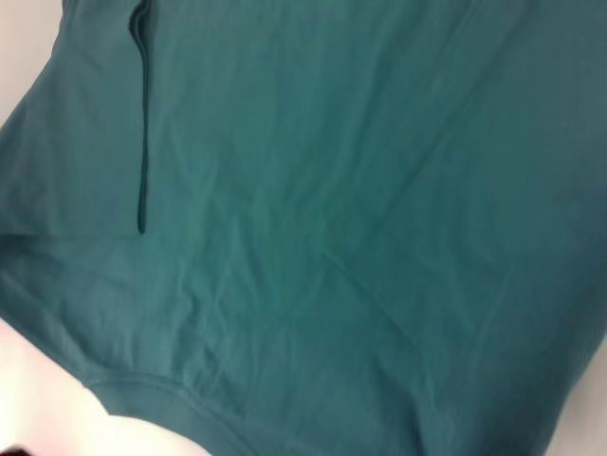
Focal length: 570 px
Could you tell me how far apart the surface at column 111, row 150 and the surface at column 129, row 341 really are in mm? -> 142 millimeters
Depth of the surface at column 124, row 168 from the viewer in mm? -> 414 millimeters
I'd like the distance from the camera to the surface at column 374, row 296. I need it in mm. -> 275 millimeters
